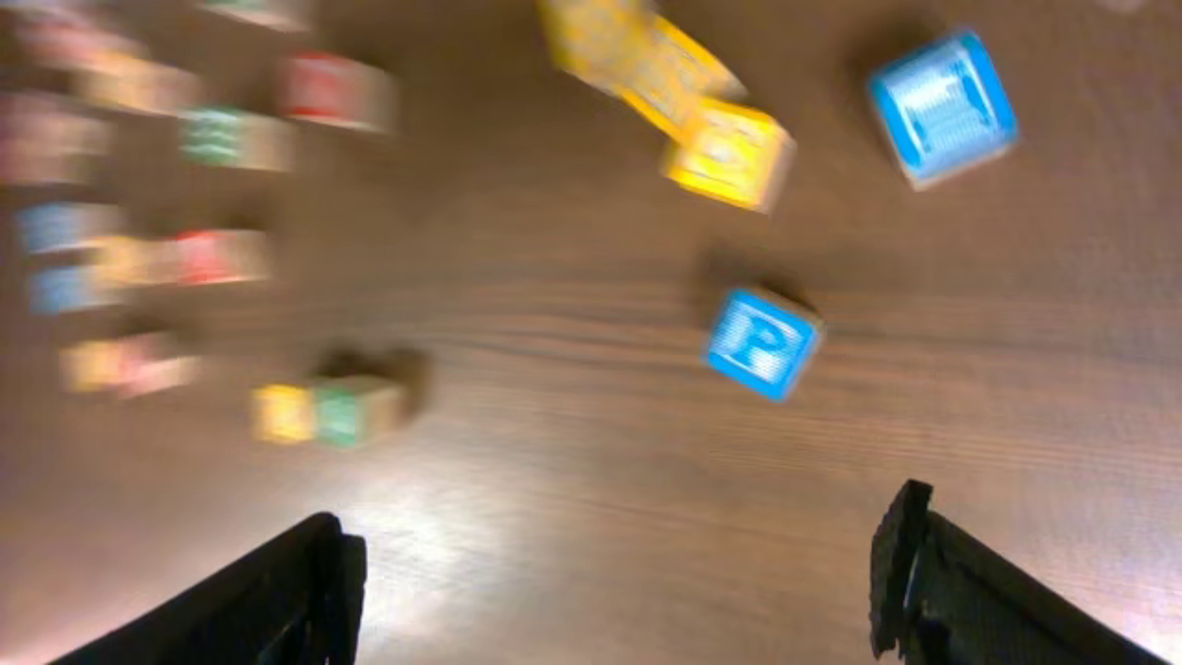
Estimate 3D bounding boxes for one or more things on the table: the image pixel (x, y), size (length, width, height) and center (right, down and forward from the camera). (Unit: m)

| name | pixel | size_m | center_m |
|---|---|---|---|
| green cube | [349, 411] | [0.036, 0.032, 0.030] | [-0.131, 0.044, 0.336] |

